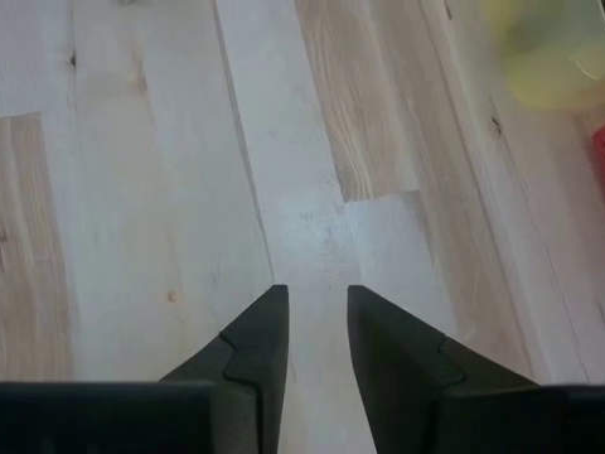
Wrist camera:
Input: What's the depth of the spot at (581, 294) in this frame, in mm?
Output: ~232mm
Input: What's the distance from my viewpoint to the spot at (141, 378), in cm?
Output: ~17.8cm
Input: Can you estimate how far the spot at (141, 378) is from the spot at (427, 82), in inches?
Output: ~8.5in
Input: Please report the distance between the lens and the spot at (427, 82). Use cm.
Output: ~23.9cm
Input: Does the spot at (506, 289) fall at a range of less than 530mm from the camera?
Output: yes
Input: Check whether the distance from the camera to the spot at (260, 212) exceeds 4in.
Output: yes
